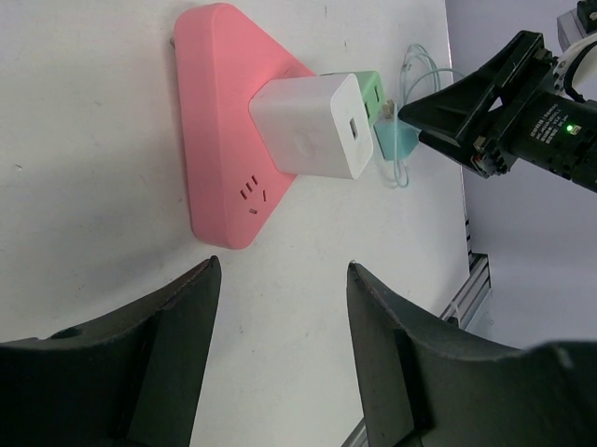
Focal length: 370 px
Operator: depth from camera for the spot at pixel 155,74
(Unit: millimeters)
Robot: Maybe 209 mm.
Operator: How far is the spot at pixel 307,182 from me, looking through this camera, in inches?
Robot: It's 12.2 in away.
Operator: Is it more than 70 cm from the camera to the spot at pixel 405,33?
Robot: nope
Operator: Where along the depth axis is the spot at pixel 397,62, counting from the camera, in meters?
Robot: 0.416 m, roughly.
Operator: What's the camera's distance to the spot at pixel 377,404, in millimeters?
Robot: It's 92 mm away.
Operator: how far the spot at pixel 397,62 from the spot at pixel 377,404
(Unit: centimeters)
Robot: That's roughly 41.0 cm.
